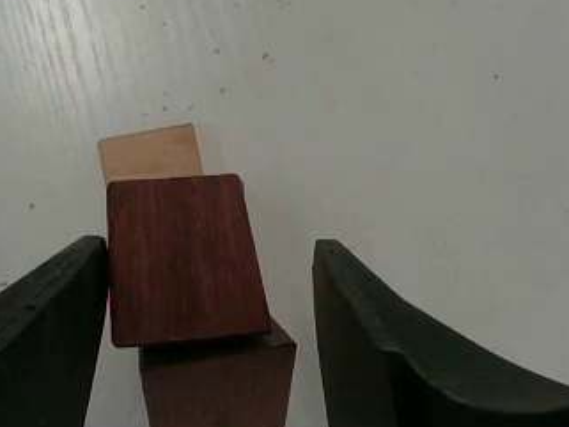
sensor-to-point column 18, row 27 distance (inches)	8.3
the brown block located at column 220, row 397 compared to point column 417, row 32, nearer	brown block located at column 220, row 397
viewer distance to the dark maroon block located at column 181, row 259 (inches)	5.5
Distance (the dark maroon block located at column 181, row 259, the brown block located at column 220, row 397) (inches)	1.2
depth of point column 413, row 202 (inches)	9.6
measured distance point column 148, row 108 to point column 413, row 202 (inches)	3.8
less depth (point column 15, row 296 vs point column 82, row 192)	point column 15, row 296
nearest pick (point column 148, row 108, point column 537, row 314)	point column 148, row 108
